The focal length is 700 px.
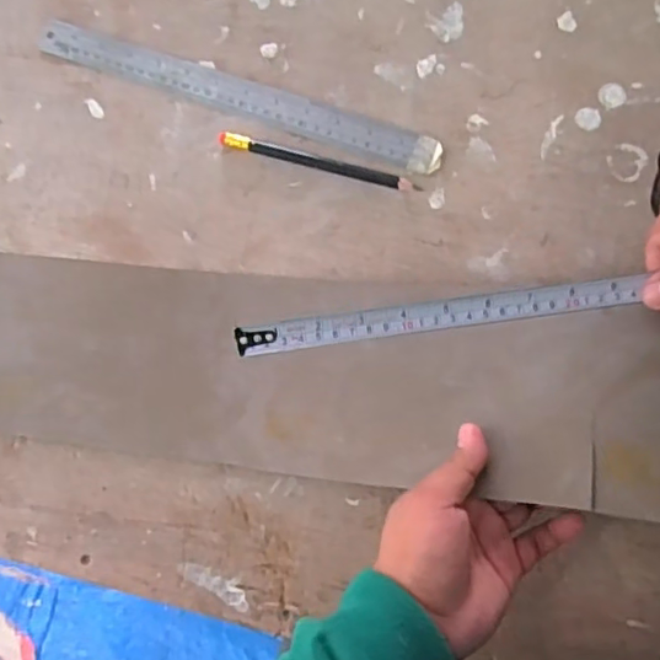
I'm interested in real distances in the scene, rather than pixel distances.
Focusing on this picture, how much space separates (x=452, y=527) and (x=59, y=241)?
1.203 feet

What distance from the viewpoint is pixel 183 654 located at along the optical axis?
4.127ft

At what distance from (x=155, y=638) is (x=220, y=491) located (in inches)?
35.88

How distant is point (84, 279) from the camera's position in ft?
1.755

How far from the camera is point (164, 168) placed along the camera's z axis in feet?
1.768

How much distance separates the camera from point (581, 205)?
483mm

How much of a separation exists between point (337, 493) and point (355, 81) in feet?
0.995

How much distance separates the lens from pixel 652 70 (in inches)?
19.12

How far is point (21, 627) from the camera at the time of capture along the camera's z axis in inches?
51.81

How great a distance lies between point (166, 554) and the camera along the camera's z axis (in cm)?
51.2

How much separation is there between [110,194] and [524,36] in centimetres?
33.2

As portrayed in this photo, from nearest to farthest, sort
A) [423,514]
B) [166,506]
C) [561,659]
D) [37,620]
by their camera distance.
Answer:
1. [423,514]
2. [561,659]
3. [166,506]
4. [37,620]

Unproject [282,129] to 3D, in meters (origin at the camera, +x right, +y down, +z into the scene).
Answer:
(-0.036, -0.150, 0.521)

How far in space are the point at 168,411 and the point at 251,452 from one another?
0.231 ft

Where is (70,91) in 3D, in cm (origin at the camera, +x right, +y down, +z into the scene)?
(-20.5, -18.9, 55.5)

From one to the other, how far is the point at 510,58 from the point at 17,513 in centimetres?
49.8

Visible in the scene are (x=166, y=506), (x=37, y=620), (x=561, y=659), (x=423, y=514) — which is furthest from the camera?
(x=37, y=620)

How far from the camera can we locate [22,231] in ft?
1.818

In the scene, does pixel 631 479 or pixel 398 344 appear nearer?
pixel 631 479

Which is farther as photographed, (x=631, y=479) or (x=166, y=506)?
(x=166, y=506)

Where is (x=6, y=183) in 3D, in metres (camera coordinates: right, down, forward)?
(-0.257, -0.116, 0.559)

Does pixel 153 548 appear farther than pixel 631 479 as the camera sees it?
Yes

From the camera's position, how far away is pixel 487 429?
1.415 ft
